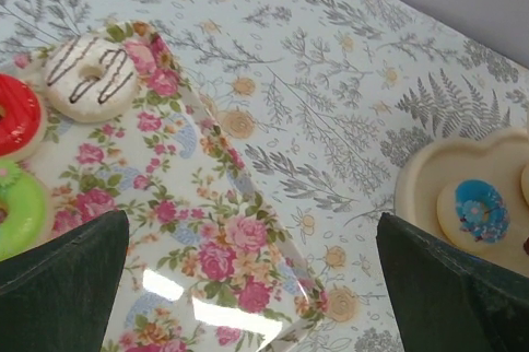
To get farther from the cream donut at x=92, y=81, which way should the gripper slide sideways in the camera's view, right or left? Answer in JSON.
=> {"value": "right"}
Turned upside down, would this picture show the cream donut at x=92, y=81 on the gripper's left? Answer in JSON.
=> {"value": "no"}
